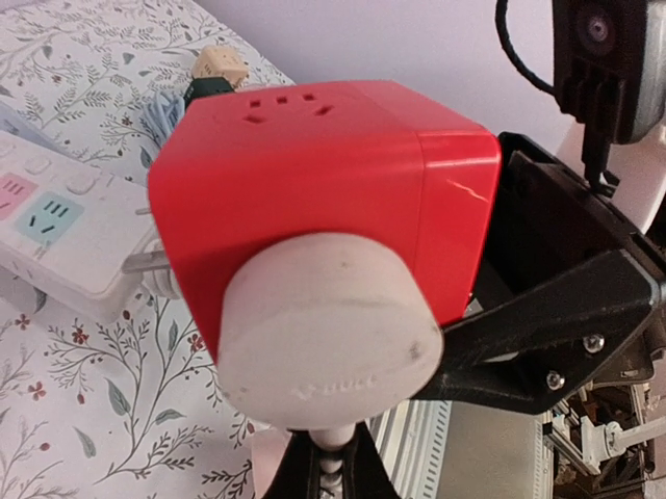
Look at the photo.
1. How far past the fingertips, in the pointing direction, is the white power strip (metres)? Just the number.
0.079
